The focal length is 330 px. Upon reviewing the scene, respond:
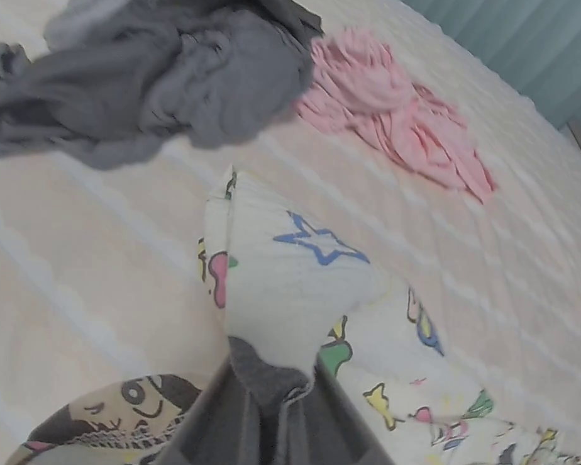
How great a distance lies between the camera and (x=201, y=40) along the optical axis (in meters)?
0.237

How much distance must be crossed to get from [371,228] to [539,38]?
1.374m

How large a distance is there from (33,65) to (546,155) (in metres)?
1.068

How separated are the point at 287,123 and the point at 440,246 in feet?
0.749

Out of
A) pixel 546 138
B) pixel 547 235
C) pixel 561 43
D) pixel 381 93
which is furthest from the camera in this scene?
pixel 561 43

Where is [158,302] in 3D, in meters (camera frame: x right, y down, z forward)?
(-0.090, 0.051, 0.218)

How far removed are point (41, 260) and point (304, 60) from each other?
0.930ft

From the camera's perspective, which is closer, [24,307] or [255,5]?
[24,307]

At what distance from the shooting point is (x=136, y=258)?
8.78 inches

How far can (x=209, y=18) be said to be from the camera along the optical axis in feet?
0.795

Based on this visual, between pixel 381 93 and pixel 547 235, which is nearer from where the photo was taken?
pixel 381 93

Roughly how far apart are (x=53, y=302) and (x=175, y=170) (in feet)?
0.474

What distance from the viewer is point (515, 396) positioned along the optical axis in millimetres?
308

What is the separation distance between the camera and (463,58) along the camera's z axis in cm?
84.0

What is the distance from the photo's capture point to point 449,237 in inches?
15.08

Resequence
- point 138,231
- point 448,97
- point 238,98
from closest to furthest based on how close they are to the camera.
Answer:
point 138,231 → point 238,98 → point 448,97

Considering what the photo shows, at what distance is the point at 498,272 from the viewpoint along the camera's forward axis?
0.391 meters

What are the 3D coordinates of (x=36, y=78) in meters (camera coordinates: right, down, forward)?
(-0.174, -0.098, 0.167)

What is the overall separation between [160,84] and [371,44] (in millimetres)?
270

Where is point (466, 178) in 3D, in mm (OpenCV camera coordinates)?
(254, -70, 435)

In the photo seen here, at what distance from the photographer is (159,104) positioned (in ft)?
0.760

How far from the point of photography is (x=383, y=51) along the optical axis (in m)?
0.356

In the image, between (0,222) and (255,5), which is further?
(255,5)
